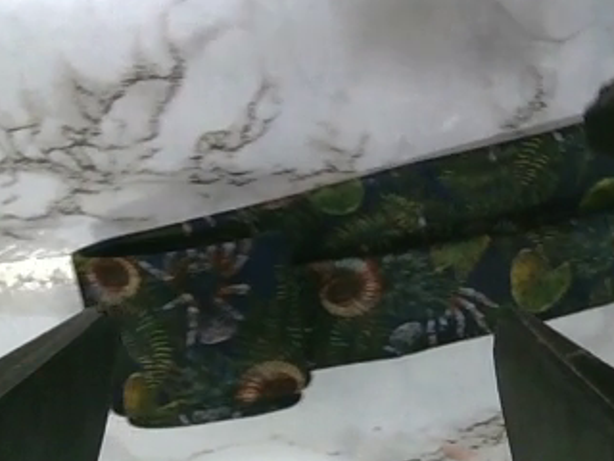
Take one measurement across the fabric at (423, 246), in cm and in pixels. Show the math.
True span ~ 5.3 cm
Edges: (404, 168), (448, 343)
Span in pixels = sqrt((448 - 404)**2 + (343 - 168)**2) = 180 px
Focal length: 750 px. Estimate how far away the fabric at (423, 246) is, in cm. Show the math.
Depth = focal length * true span / span in pixels = 750 * 5.3 / 180 = 22.1 cm
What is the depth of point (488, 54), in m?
0.212
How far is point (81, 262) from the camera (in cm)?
19.9
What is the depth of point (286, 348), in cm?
19.3
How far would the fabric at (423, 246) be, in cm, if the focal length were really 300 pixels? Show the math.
Depth = focal length * true span / span in pixels = 300 * 5.3 / 180 = 8.8 cm
